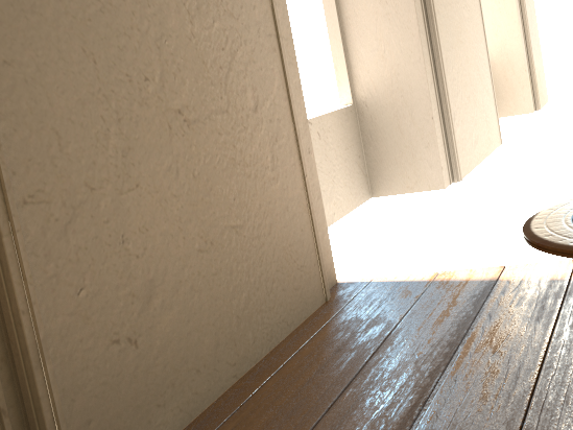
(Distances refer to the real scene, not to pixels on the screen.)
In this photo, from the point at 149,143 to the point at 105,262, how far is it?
2.43 ft

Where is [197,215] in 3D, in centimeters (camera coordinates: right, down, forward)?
(-48, 0, 511)

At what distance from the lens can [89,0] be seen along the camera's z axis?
4390 millimetres

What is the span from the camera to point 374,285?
6.86m

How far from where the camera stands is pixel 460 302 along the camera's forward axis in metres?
6.00

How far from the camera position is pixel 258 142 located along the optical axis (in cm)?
592

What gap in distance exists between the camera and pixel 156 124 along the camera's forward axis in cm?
482

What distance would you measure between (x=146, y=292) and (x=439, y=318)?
2017 mm

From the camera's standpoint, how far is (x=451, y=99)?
1104cm

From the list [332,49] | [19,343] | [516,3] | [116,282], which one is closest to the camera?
[19,343]

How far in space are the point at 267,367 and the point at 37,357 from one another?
1.89m

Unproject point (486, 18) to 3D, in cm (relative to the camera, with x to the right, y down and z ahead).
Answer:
(389, -383, 1768)

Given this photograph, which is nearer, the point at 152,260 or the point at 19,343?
the point at 19,343

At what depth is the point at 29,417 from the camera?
381 cm

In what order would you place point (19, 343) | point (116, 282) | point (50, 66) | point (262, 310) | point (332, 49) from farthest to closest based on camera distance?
point (332, 49)
point (262, 310)
point (116, 282)
point (50, 66)
point (19, 343)

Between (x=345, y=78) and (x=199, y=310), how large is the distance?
243 inches

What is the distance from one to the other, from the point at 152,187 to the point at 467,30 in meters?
8.57

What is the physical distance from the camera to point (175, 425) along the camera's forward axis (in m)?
4.69

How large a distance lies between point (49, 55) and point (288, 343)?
253 cm

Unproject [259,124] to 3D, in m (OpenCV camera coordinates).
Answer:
(-0.17, -0.58, 5.97)

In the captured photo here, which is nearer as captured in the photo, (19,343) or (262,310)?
(19,343)

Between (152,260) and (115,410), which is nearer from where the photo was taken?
(115,410)

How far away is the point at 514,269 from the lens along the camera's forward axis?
6.53 meters
